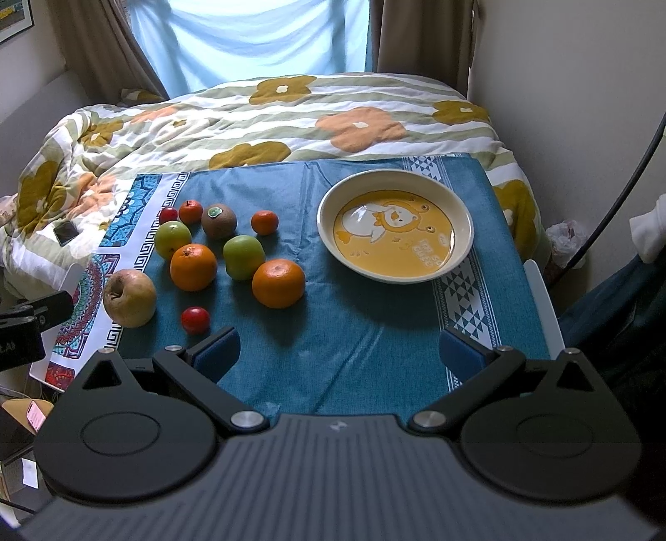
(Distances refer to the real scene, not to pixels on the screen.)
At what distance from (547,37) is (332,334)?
114.1 cm

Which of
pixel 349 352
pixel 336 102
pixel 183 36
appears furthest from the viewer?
pixel 183 36

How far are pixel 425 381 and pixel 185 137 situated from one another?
1.128m

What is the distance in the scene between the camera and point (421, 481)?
0.130 feet

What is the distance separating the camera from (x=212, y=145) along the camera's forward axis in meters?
0.963

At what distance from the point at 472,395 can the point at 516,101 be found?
51.23 inches

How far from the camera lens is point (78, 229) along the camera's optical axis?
0.739 meters

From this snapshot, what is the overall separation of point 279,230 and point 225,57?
1530mm

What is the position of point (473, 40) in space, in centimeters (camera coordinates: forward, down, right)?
(112.2, -105.3, 66.2)

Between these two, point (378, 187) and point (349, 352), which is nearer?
point (349, 352)

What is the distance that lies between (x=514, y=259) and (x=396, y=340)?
19.9cm

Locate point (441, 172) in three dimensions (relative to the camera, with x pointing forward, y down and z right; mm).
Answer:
(494, -144, 177)

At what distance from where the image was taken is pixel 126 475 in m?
0.033

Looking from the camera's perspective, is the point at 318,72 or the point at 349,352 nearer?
the point at 349,352

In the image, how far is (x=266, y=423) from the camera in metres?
0.058

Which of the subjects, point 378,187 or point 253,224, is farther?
point 378,187

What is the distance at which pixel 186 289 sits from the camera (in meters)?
0.347

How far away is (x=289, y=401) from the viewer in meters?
0.278

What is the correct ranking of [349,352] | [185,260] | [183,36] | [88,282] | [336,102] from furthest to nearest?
[183,36]
[336,102]
[88,282]
[185,260]
[349,352]

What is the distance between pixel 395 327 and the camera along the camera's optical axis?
33.0cm

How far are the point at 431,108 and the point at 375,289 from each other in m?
0.963

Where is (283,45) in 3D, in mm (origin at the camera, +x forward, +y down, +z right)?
(1377, -1141, -289)

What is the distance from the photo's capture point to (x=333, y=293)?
359mm
